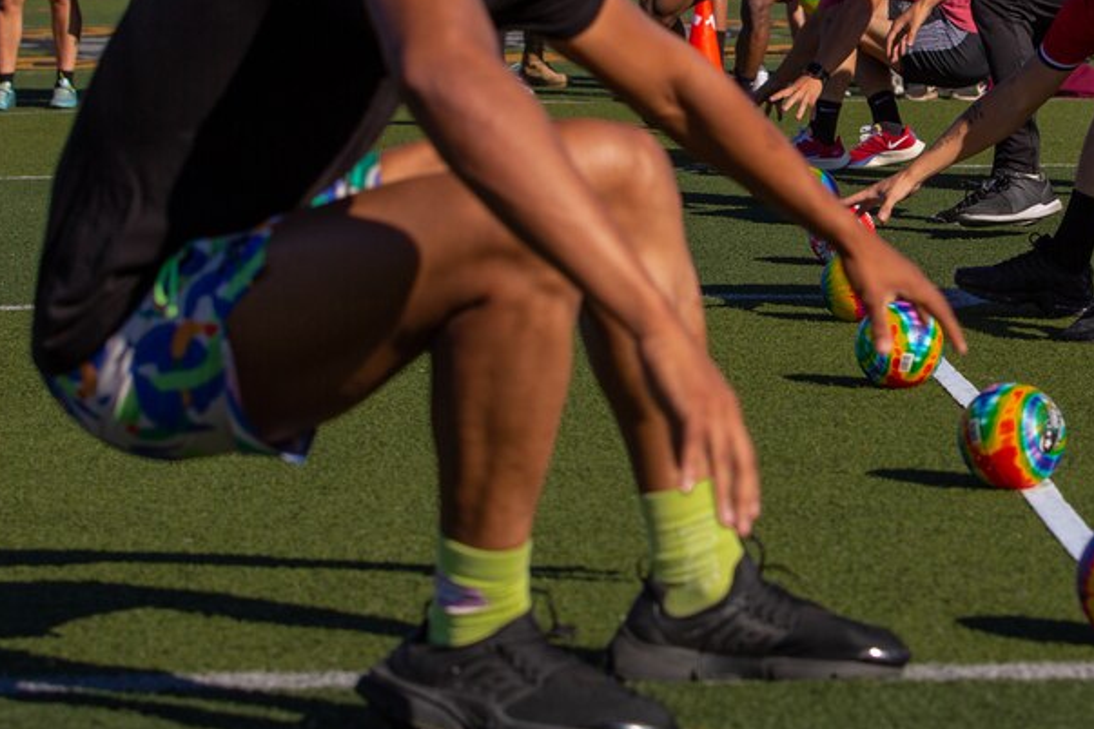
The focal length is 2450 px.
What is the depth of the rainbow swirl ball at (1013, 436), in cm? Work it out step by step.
Edge pixels: (959, 436), (1067, 436)
Physical size ≈ 23.6 cm
Size in pixels = 1067 − 959 = 108 px
Depth = focal length × physical size / size in pixels = 2450 × 23.6 / 108 = 535.4 cm
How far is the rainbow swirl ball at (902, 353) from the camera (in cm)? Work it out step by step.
Edge pixels: (853, 345), (945, 345)
Physical size ≈ 24.3 cm
Size in pixels = 945 − 853 = 92 px
Depth = focal length × physical size / size in pixels = 2450 × 24.3 / 92 = 647.1 cm
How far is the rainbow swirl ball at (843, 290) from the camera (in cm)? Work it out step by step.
Edge pixels: (827, 261), (857, 322)
Physical size ≈ 21.2 cm
Size in pixels = √((857 − 827)² + (322 − 261)²) = 68 px
Depth = focal length × physical size / size in pixels = 2450 × 21.2 / 68 = 763.8 cm
